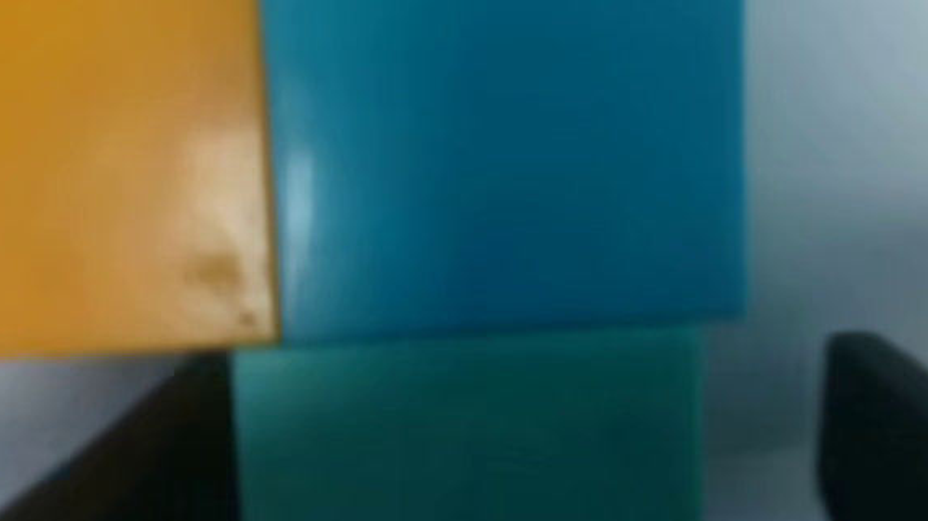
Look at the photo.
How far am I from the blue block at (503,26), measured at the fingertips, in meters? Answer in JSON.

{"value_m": 0.055}

